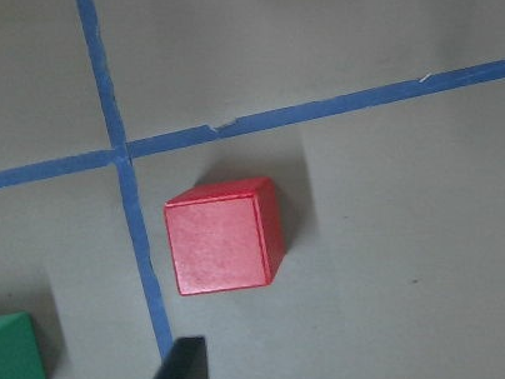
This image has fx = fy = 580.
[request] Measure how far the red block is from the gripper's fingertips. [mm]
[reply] 145
